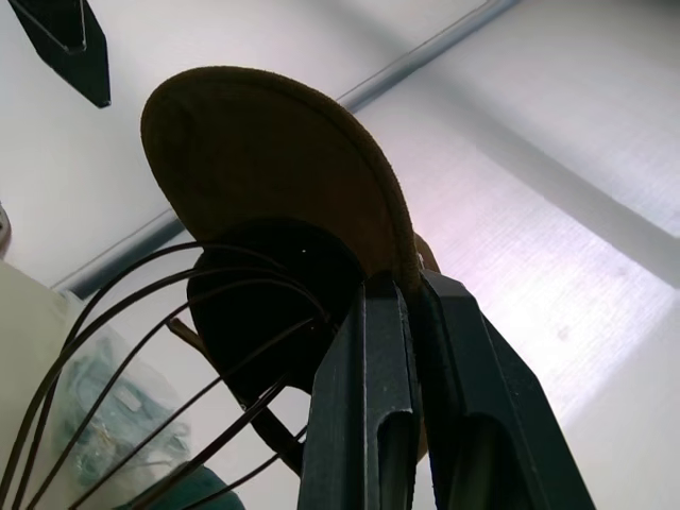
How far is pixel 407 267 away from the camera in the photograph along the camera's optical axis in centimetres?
8.9

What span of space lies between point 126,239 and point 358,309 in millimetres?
755

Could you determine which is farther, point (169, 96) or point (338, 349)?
point (169, 96)

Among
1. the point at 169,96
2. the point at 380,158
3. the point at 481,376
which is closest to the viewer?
the point at 481,376

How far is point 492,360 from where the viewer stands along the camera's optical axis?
6.7cm

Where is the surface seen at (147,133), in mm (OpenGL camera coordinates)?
(-64, 42, -143)

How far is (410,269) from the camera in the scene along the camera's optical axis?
89 mm

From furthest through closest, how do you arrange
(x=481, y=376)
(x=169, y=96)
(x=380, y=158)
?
1. (x=169, y=96)
2. (x=380, y=158)
3. (x=481, y=376)

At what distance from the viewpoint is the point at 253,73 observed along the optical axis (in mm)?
106

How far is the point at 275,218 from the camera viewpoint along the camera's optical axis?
16.9 cm

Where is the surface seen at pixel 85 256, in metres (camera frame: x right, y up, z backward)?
(-0.434, -0.003, -0.724)

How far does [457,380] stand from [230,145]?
0.352 ft

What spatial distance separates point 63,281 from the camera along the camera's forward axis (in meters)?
0.711

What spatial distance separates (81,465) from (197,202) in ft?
1.175

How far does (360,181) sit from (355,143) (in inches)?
0.45

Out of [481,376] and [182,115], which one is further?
[182,115]

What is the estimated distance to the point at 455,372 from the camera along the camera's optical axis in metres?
0.066

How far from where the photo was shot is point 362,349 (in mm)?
70

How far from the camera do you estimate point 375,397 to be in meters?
0.062

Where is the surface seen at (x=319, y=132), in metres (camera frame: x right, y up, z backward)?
(-0.004, 0.031, -0.106)

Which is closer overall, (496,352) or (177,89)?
(496,352)
